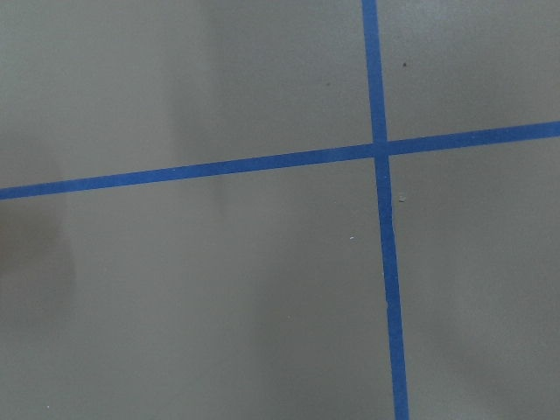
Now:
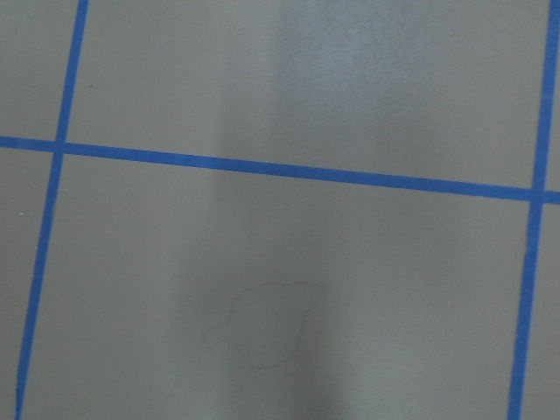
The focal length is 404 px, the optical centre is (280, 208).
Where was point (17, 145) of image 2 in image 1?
[325, 159]
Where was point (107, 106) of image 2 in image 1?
[433, 84]
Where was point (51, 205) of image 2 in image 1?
[388, 220]
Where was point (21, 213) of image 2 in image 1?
[351, 237]
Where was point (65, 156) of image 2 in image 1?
[391, 158]
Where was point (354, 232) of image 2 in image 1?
out of view
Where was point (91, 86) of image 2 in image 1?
[405, 64]
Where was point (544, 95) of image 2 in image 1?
out of view
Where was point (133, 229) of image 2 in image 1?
[507, 229]
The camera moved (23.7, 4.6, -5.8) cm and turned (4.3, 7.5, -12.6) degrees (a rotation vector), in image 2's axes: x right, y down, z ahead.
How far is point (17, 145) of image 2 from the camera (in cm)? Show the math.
Match in image 1: (325, 159)
Lens distortion: small
Without the rotation = (325, 159) rotated by (-4.3, -7.5, 12.6) degrees = (278, 195)
Disparity in x = 278 − 17 = 261 px
Pixels from centre = 278 − 280 = -2 px
Depth = (focal length × move right − pixels from centre × move ahead) ÷ disparity = (404 × 23.7 − (-2) × (-5.8)) ÷ 261 = (9574.8 − 11.6) ÷ 261 = 9563.2 ÷ 261 = 36.6 cm
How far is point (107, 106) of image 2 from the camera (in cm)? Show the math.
Match in image 1: (433, 84)
Lens distortion: small
Without the rotation = (433, 84) rotated by (-4.3, -7.5, 12.6) degrees = (392, 149)
Disparity in x = 392 − 107 = 285 px
Pixels from centre = 392 − 280 = 112 px
Depth = (focal length × move right − pixels from centre × move ahead) ÷ disparity = (404 × 23.7 − 112 × (-5.8)) ÷ 285 = (9574.8 − (-649.6)) ÷ 285 = 10224.4 ÷ 285 = 35.9 cm
